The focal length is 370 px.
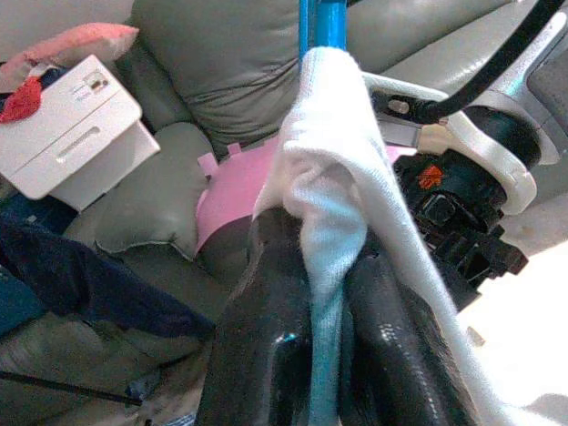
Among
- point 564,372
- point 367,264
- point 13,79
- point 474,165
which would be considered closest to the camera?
point 367,264

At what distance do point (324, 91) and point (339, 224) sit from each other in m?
0.029

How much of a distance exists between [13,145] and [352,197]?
1099mm

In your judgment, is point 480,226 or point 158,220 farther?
point 158,220

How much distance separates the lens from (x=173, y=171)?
1.029m

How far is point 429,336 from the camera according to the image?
0.059 meters

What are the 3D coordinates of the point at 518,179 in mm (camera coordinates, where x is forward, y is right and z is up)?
(167, 108, 15)

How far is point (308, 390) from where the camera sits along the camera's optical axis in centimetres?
6.1

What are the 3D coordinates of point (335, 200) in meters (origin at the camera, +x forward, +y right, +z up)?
(0.070, 0.010, 0.002)

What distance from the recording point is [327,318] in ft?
0.217

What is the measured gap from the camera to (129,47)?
1.177 meters

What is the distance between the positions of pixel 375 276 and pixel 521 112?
5.64 inches

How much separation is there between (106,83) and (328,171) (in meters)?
1.063

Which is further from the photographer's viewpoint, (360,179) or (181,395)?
(181,395)

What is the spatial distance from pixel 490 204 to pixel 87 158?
1.011 m

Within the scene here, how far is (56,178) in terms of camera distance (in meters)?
0.937

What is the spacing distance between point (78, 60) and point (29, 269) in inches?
24.67

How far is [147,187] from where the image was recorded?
37.49 inches

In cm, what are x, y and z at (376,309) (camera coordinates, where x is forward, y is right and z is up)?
(6.0, 1.5, -1.6)

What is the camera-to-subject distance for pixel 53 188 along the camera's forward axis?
94.0 centimetres

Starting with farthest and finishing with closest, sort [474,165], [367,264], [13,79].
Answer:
[13,79]
[474,165]
[367,264]

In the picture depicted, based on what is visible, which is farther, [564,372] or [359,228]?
[564,372]

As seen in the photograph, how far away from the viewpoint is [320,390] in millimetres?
65
